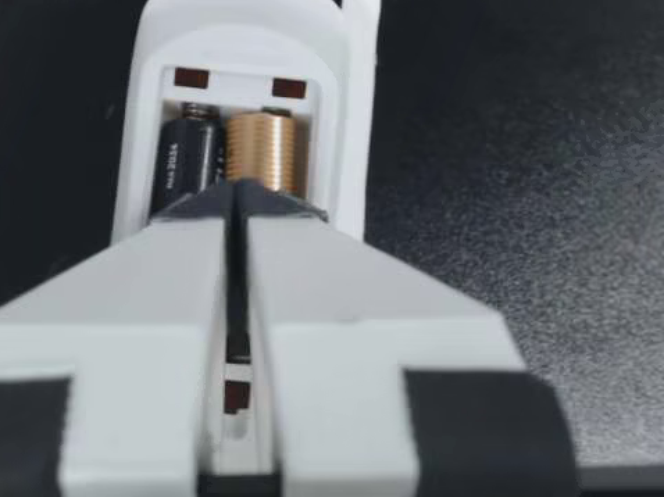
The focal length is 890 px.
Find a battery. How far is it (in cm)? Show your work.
Location: (193, 139)
Endpoints: (157, 156), (222, 163)
Apparent size = √((222 - 157)² + (163 - 156)²) = 65 px
Physical size ≈ 1.4 cm
Distance = focal length · physical size / apparent size = 890 · 1.4 / 65 = 19.2 cm
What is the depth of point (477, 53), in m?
0.229
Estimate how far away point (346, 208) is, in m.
0.205
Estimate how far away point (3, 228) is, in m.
0.215
